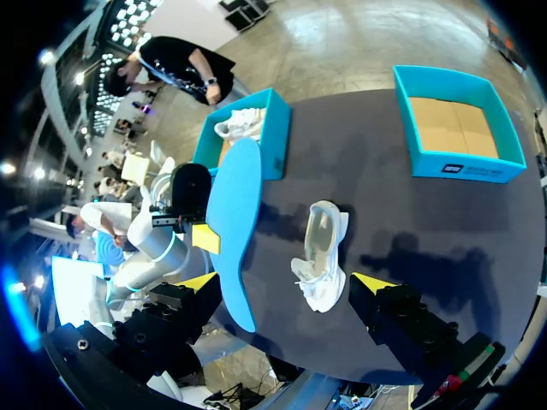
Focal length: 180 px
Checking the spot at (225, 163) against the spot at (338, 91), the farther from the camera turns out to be the spot at (338, 91).
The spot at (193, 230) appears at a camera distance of 198 millimeters.
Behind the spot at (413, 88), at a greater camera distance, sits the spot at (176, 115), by 3178 millimeters.
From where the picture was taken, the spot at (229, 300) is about 217 millimeters away.
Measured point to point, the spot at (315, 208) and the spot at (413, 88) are 507 millimeters apart.
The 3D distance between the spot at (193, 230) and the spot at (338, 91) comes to 1806 millimeters.
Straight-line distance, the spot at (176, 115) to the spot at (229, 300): 4640 millimeters.
